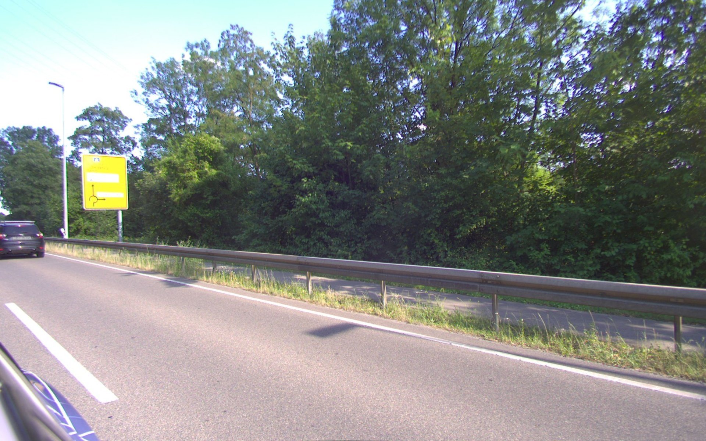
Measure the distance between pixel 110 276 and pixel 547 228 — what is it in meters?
12.1

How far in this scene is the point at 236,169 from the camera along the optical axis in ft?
60.3

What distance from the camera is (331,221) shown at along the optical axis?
11.9m

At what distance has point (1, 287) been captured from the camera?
896 cm

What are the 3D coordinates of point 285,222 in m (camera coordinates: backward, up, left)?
(-14.77, -0.13, 2.50)

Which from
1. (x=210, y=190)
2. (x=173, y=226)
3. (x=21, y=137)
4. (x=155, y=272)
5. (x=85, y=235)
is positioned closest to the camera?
(x=155, y=272)

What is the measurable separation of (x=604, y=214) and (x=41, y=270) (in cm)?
1660

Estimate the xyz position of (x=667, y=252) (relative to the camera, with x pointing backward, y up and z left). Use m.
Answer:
(-6.57, -0.58, -5.74)

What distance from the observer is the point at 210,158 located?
1846cm

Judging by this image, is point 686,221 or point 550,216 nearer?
point 686,221

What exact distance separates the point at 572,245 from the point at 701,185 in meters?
2.47

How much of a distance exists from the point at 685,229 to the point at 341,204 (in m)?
9.63

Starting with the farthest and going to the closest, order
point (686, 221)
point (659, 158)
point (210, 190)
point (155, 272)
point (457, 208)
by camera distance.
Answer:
1. point (210, 190)
2. point (155, 272)
3. point (457, 208)
4. point (659, 158)
5. point (686, 221)

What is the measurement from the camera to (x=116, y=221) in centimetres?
3431

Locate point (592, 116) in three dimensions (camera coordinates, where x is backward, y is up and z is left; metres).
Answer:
(-7.29, 1.99, -4.86)

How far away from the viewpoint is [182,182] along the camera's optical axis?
59.3 ft

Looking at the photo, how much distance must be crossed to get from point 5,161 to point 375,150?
93.6m

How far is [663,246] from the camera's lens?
260 inches

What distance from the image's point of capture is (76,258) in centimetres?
1779

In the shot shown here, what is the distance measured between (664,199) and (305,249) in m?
9.85

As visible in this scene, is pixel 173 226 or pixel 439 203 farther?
pixel 173 226

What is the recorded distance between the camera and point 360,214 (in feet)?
41.0

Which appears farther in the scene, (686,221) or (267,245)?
(267,245)
